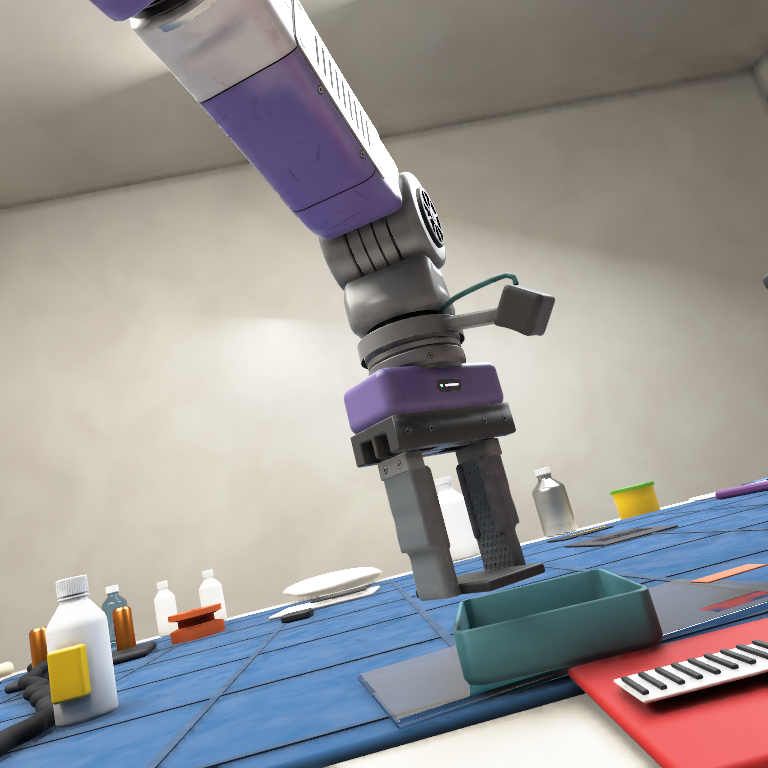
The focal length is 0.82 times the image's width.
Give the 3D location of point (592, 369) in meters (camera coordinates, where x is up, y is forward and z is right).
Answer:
(0.062, 2.725, 0.895)

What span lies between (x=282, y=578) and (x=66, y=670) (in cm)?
195.6

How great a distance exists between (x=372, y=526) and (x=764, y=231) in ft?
7.343

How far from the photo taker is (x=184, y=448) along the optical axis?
2569 millimetres

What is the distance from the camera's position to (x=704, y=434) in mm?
2674

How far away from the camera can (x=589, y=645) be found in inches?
13.25

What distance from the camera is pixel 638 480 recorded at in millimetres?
2615

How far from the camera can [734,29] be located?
2810 millimetres

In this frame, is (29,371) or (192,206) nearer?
(29,371)

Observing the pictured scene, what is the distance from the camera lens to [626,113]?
3.051 meters

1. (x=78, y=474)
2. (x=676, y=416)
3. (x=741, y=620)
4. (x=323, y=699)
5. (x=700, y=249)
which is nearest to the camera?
(x=741, y=620)

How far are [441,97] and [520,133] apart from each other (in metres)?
0.457

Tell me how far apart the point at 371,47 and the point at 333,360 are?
1.219m

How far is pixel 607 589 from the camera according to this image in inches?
18.02

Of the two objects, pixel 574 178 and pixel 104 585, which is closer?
pixel 104 585

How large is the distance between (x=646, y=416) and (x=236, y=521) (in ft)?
5.741

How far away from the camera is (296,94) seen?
304 millimetres

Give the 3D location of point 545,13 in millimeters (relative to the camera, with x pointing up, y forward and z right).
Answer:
(1427, 2445, 622)

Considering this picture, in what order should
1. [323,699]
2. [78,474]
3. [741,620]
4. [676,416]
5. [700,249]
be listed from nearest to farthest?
[741,620], [323,699], [78,474], [676,416], [700,249]

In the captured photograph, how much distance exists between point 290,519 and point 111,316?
1.152m

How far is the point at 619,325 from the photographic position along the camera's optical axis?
278.0 cm

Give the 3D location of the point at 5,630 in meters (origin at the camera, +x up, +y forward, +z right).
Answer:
(-0.923, 2.375, -1.417)

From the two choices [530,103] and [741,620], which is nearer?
[741,620]
